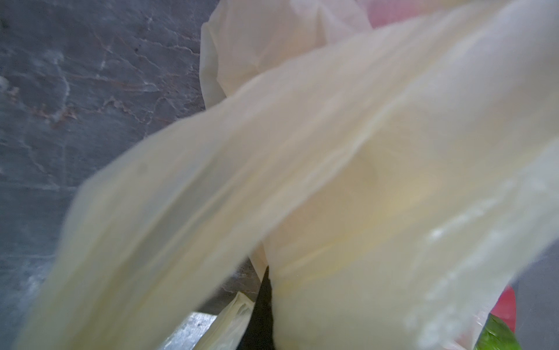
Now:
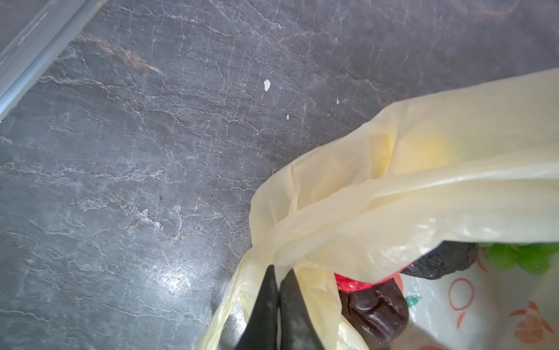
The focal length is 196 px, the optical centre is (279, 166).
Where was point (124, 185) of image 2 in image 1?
out of view
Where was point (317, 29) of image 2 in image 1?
out of view
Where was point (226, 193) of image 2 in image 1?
[164, 53]
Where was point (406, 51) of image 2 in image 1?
out of view
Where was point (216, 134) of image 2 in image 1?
out of view
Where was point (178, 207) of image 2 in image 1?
[59, 56]
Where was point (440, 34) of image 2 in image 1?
out of view
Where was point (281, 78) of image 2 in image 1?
out of view
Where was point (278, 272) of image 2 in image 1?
moved
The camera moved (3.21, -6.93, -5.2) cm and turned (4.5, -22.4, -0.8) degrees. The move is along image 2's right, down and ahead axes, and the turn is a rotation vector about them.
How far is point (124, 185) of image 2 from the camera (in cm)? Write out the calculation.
Same point in image 1: out of view, so can't triangulate
Depth ≈ 16.2 cm
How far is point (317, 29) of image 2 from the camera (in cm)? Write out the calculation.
Same point in image 1: out of view, so can't triangulate
Depth ≈ 19.7 cm
